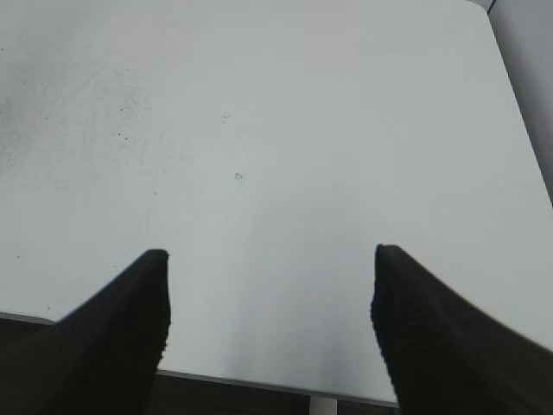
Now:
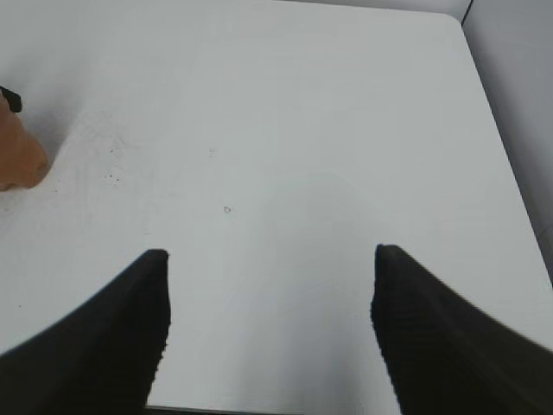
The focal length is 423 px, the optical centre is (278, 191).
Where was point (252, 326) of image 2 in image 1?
[258, 294]
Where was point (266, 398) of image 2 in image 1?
[269, 368]
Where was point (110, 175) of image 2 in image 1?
[118, 133]
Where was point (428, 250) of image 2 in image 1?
[447, 231]
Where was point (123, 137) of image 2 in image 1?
[135, 97]
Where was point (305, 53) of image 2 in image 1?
[327, 29]
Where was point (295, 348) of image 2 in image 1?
[303, 320]
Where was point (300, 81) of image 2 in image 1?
[320, 56]
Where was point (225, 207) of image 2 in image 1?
[236, 174]
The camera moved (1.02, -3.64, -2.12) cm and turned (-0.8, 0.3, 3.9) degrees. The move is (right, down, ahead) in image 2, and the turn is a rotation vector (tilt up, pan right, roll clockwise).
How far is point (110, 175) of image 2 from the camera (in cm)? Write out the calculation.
In image 1: (118, 133)
Lens distortion: small
Corrected for the turn = (118, 133) rotated by (0.8, -0.3, -3.9) degrees = (111, 138)
Parallax in y = 138 - 175 = -37 px
Pixels from centre = 138 - 191 = -53 px
Depth = (focal length * move down - pixels from centre * move ahead) / parallax = (423 * (-3.64) - (-53) * (-2.12)) / (-37) = (-1539.72 - 112.36) / (-37) = -1652.08 / (-37) = 44.7 cm
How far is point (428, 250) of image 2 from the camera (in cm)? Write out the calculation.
In image 1: (447, 231)
Lens distortion: small
Corrected for the turn = (447, 231) rotated by (0.8, -0.3, -3.9) degrees = (446, 214)
Parallax in y = 214 - 250 = -36 px
Pixels from centre = 214 - 191 = 23 px
Depth = (focal length * move down - pixels from centre * move ahead) / parallax = (423 * (-3.64) - 23 * (-2.12)) / (-36) = (-1539.72 - (-48.76)) / (-36) = -1490.96 / (-36) = 41.4 cm
